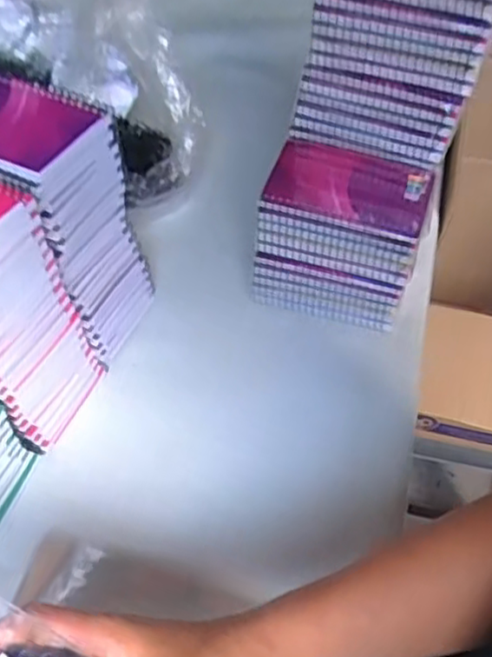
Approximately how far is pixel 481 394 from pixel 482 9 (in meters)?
0.467

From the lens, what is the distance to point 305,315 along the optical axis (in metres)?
0.619

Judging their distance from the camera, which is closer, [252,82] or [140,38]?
[140,38]

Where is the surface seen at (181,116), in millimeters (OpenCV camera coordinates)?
(-65, -206, 709)

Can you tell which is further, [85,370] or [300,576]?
[85,370]

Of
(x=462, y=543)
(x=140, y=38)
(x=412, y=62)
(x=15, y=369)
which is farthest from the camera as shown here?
(x=140, y=38)

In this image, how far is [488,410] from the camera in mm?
838

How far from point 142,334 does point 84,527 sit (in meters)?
0.191

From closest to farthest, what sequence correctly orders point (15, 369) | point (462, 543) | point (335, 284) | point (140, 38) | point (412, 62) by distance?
point (462, 543), point (15, 369), point (412, 62), point (335, 284), point (140, 38)

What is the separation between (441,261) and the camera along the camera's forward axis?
113.2 cm

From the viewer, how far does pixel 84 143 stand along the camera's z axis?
0.472 metres

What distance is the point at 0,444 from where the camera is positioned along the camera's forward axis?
45.9 cm

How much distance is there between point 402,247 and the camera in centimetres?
54.2

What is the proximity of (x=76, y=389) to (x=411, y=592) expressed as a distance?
320 millimetres

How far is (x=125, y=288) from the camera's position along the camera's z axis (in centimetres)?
57.7

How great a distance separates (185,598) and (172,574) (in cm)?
2.0

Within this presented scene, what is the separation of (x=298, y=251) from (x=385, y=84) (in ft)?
0.467

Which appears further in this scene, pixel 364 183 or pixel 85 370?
pixel 364 183

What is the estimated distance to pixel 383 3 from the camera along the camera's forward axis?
1.696ft

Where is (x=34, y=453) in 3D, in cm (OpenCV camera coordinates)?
(-16.4, 9.8, 50.5)

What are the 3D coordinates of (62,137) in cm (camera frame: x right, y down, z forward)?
(-12.1, -12.1, 46.0)

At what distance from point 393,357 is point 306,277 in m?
0.110

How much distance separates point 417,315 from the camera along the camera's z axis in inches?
25.13
